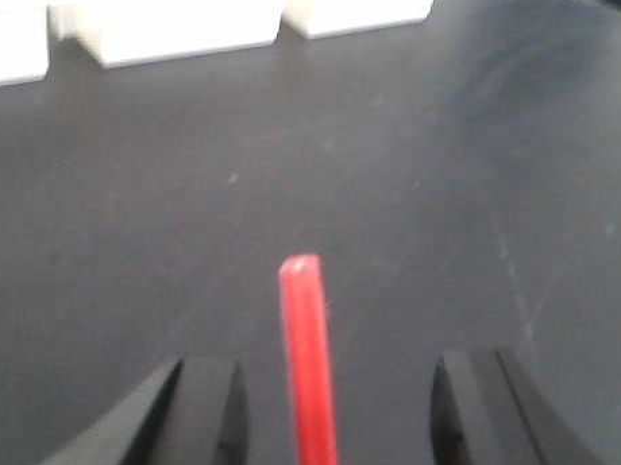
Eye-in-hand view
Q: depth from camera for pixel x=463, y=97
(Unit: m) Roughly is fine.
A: Roughly 0.46 meters.
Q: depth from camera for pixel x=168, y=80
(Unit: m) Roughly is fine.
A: Roughly 0.42 meters.
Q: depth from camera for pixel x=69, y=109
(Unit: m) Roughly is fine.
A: Roughly 0.38 meters.
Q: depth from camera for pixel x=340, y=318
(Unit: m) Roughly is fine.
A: Roughly 0.28 meters.
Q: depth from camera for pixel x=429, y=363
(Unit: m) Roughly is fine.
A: Roughly 0.26 meters.
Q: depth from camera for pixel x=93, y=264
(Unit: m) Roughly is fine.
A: Roughly 0.28 meters.
